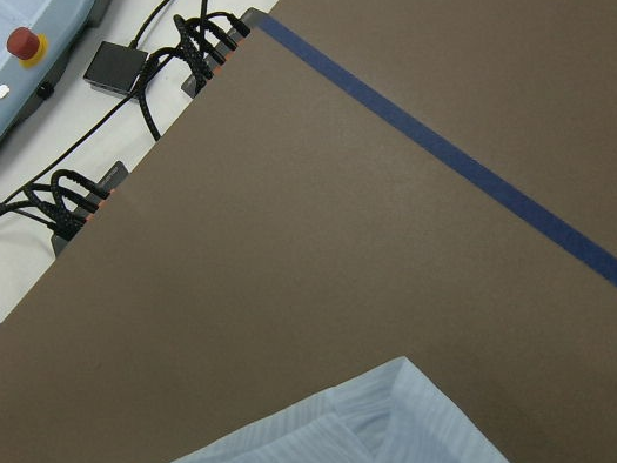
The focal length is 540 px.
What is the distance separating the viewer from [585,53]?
0.26 m

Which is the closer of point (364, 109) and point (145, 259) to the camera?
point (364, 109)

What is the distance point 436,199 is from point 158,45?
1.210ft

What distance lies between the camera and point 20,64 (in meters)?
0.55

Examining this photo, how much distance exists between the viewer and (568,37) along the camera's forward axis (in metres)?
0.27

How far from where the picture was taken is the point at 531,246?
9.67 inches

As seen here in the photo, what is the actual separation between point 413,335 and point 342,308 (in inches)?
1.50

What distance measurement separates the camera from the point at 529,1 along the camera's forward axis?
0.28 metres

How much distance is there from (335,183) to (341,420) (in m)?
0.12

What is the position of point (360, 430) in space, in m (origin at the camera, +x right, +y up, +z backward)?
(0.024, -0.092, -0.247)

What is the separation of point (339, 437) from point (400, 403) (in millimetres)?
36

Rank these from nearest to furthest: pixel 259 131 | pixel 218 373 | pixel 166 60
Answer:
1. pixel 218 373
2. pixel 259 131
3. pixel 166 60

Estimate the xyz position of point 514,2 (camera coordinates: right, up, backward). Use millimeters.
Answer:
(108, 120, -287)

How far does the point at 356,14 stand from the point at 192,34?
0.500 feet

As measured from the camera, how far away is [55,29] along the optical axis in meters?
0.55

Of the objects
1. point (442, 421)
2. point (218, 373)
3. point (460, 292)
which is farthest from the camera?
point (218, 373)

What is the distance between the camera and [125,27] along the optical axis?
55.5 centimetres

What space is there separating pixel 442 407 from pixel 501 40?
18.8 cm

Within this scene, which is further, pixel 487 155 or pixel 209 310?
pixel 209 310

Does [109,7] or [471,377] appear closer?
[471,377]

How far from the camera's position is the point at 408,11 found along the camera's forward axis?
1.019 feet

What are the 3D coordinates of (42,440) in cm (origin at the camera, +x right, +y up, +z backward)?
(-15.4, -12.1, -31.6)

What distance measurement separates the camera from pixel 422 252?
264 mm
